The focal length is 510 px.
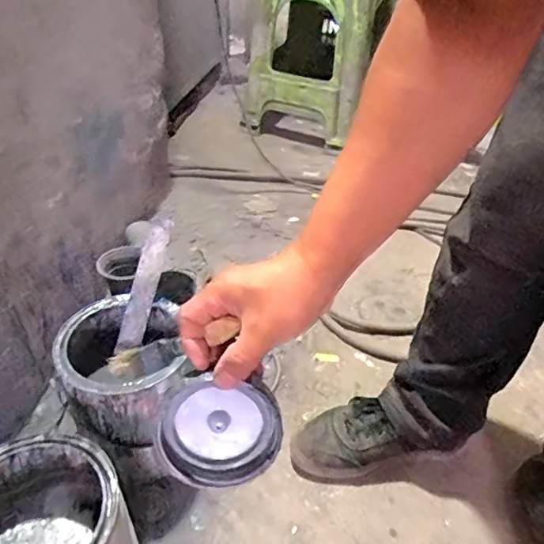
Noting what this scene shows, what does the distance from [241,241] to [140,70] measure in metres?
0.435

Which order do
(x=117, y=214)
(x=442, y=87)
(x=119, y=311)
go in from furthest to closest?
(x=117, y=214) → (x=119, y=311) → (x=442, y=87)

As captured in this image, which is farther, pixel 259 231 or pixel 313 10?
pixel 313 10

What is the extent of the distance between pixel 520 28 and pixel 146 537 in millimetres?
668

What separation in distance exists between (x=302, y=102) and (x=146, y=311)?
3.798ft

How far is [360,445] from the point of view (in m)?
0.701

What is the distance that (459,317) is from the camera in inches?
23.67

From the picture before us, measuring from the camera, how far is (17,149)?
0.657 meters

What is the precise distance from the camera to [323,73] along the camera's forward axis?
199.0cm

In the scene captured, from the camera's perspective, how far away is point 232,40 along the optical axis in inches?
84.67

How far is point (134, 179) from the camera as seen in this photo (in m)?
1.103

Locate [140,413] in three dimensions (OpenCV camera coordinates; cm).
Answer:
(-15.6, 16.8, 60.6)

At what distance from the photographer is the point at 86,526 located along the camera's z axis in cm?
55.1

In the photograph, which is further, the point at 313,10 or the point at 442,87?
the point at 313,10

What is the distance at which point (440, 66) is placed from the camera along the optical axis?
1.108ft

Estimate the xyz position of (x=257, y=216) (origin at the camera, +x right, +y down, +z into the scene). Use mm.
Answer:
(-36, -139, 1277)

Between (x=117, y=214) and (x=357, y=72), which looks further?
(x=357, y=72)

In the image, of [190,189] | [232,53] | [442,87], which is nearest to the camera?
[442,87]

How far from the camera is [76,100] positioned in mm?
847

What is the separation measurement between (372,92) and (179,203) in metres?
1.010

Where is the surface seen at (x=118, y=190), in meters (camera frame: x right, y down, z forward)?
(-0.306, -0.161, 1.021)

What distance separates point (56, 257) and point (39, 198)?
0.374 ft

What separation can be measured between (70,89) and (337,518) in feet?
2.481
